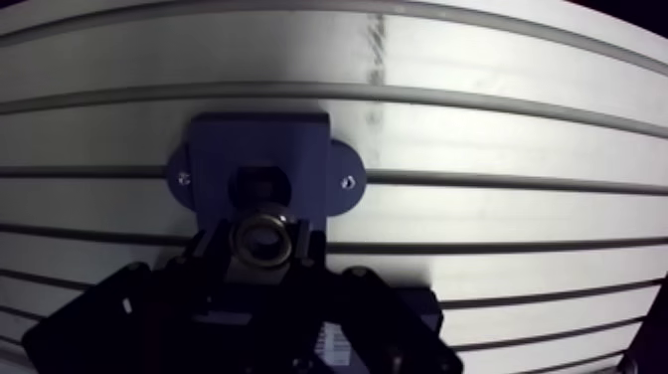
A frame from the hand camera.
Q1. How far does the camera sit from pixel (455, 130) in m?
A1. 0.216 m.

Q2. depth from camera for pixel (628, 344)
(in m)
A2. 0.313 m.

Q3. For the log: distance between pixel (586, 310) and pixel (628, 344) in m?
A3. 0.126 m.

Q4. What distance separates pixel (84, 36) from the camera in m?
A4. 0.184 m.

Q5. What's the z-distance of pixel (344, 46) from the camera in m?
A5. 0.196 m.

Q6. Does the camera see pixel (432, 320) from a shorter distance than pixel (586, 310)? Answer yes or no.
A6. Yes.

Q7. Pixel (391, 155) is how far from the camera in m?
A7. 0.221 m.

